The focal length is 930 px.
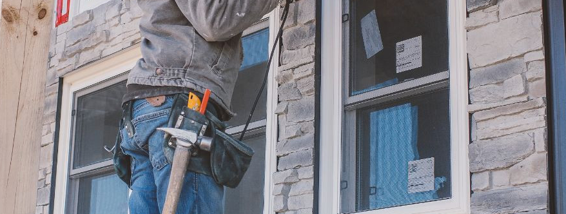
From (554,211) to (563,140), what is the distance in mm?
224

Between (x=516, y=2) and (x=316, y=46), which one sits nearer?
(x=516, y=2)

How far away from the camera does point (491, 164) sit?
3.11 metres

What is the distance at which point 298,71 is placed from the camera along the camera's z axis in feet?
12.7

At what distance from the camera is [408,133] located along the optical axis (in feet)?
11.5

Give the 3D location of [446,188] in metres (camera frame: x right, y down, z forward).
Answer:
(0.58, 0.29, 3.34)

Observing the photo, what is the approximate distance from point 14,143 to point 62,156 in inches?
105

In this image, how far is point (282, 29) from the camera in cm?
360

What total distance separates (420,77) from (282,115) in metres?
0.67

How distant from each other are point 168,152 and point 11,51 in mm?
596

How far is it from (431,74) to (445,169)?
362mm

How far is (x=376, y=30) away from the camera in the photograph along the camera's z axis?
3.74 m

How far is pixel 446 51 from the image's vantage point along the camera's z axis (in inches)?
136

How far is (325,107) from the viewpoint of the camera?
3755 millimetres

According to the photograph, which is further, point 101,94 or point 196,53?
point 101,94

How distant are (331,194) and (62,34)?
8.39ft

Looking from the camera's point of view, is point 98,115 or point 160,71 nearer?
point 160,71

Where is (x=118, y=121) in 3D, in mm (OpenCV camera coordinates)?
(-922, 81, 5175)

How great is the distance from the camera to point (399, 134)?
140 inches

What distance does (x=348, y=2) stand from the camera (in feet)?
12.8

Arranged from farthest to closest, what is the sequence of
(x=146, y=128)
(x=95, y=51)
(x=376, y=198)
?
(x=95, y=51)
(x=376, y=198)
(x=146, y=128)

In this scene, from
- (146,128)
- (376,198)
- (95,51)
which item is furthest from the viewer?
(95,51)

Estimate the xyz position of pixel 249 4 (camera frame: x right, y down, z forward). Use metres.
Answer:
(-0.10, -0.32, 2.91)
